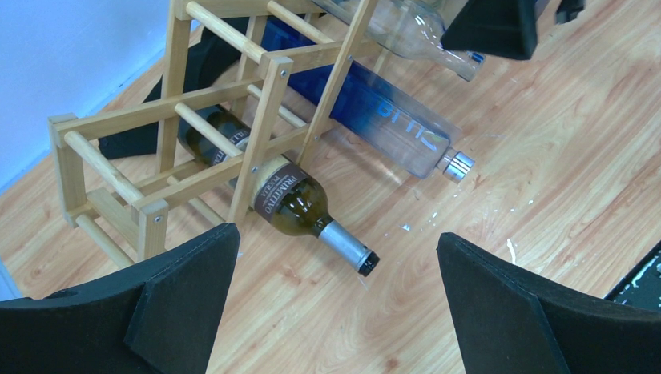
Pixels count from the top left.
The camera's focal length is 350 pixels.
Where along the depth axis is the spot at pixel (300, 114), counting from the camera?
=> 519 millimeters
Of the spot at pixel (337, 311) and the spot at pixel (82, 333), which lies nearer to the camera?
=> The spot at pixel (82, 333)
Tell me which of the spot at pixel (244, 340) and the spot at pixel (528, 49) sits nearer to the lens.
=> The spot at pixel (528, 49)
In three-dimensional space, how far apart are the spot at pixel (337, 311) and the spot at pixel (477, 200)?
=> 236 millimeters
Length of the straight line joining the spot at pixel (528, 49) and the spot at pixel (82, 333)?
=> 286 millimeters
What's the range from the camera to the spot at pixel (26, 192)?
=> 558 millimeters
Can you tell how far the spot at pixel (477, 200) is from the camera?
=> 456 millimeters
